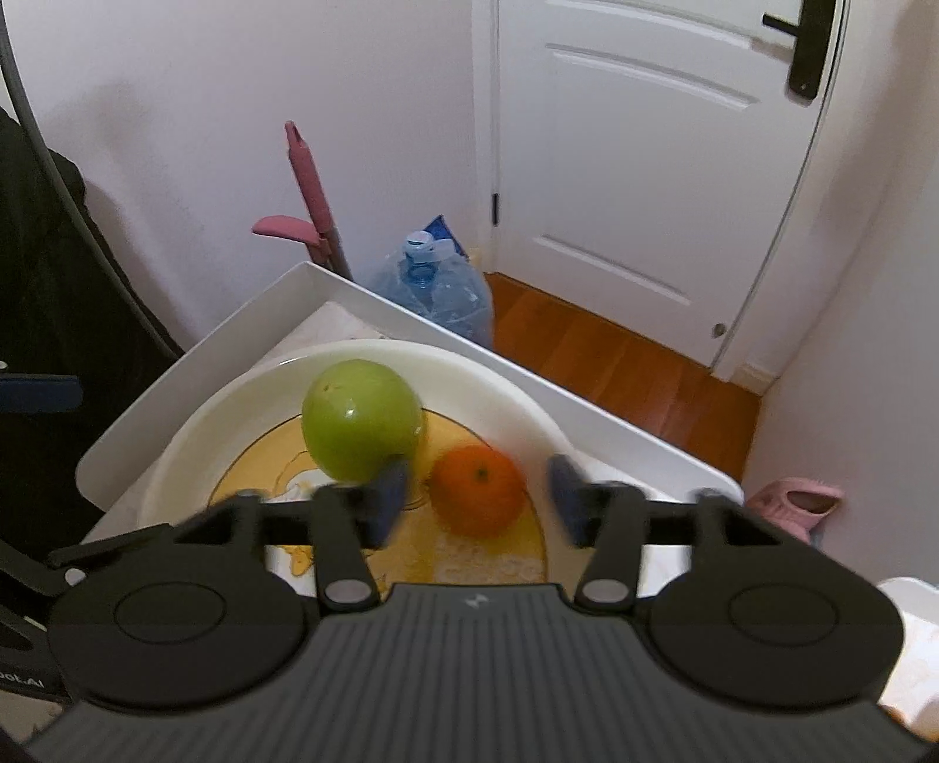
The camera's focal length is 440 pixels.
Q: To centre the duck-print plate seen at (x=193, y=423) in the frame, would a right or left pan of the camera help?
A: left
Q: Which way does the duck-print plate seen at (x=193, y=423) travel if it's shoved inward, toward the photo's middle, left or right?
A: right
